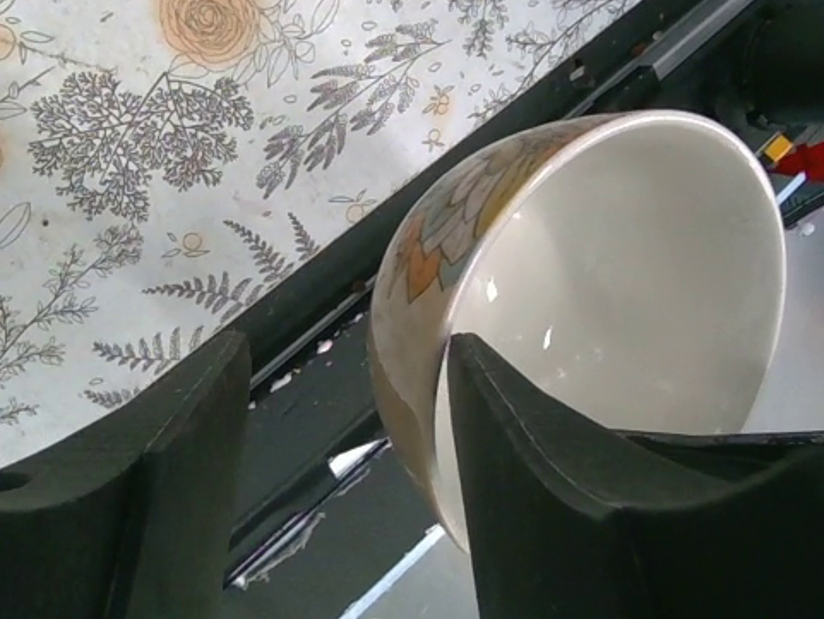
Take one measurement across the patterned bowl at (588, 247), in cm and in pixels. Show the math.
Real size ≈ 10.6 cm
Opposite edges: (376, 390), (777, 218)
Size in the image = √((777 − 376)² + (390 − 218)²) = 436 px
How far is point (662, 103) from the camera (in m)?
0.384
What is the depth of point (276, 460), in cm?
33.3
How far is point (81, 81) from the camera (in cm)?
27.4
